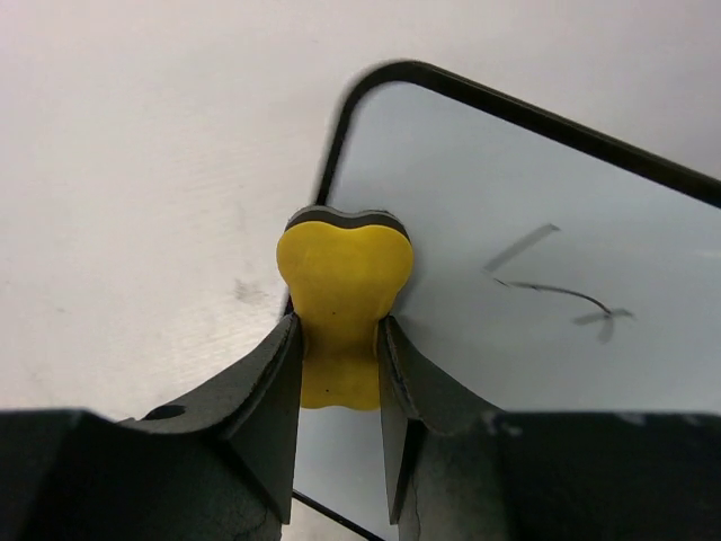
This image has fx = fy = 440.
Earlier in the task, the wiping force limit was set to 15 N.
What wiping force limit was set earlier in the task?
15 N
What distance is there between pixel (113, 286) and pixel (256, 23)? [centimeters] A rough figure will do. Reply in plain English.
~19 cm
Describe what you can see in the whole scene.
My dark gripper fingers are holding a yellow eraser-like block near the edge of a white board with a black rim. The board has a few dark and grey marks on it, and it lies on a pale surface with some faint smudges.
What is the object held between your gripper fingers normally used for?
It looks like an eraser, which is normally used to wipe marks off a whiteboard.
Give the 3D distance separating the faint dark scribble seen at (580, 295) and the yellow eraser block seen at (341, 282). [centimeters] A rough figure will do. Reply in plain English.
Estimated: 7 cm.
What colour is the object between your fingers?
It is mostly yellow, with a dark grey layer along one end.
